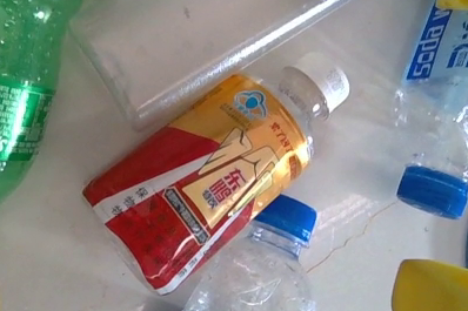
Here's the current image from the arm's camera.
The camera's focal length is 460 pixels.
Operator: In the image, which direction should the yellow-and-red labelled bottle at <179, 196> be nudged to increase its distance from the blue cap at <438, 193>, right or left?
Robot: left
Operator: In a mirror-image copy of this photo, is the blue cap at <438, 193> to the right or left of the yellow-and-red labelled bottle at <179, 196>?
Robot: left
